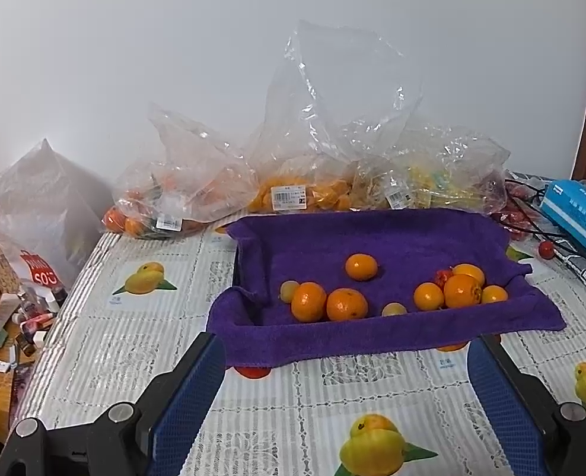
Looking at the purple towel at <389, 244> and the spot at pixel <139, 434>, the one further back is the purple towel at <389, 244>.
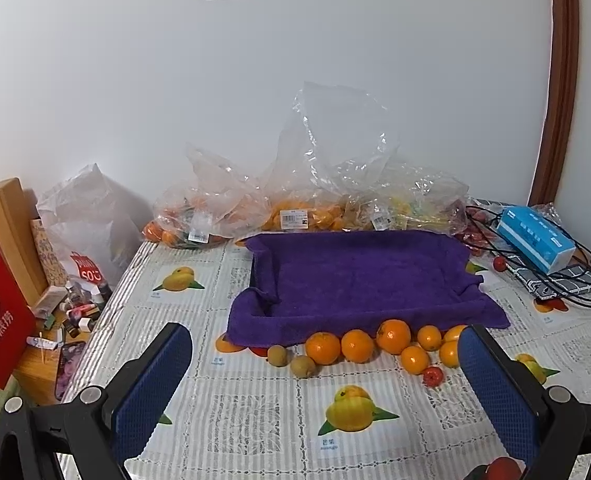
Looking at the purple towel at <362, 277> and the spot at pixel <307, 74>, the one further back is the spot at pixel <307, 74>.
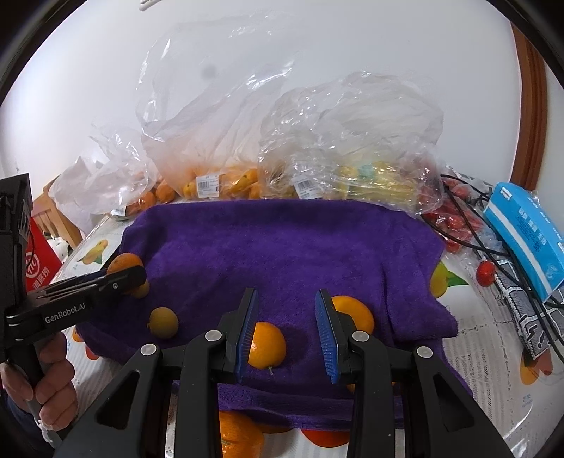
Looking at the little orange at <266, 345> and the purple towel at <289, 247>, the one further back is the purple towel.
